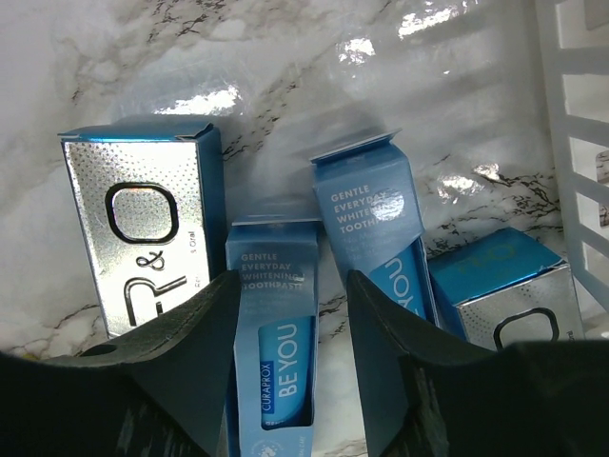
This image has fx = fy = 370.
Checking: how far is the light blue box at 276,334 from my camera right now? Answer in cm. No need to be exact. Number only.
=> 17
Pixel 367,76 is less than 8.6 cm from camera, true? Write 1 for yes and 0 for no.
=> 0
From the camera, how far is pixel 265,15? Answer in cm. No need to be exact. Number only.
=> 15
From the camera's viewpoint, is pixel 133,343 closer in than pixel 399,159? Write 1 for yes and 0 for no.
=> 1
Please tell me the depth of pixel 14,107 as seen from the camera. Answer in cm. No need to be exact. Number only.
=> 16
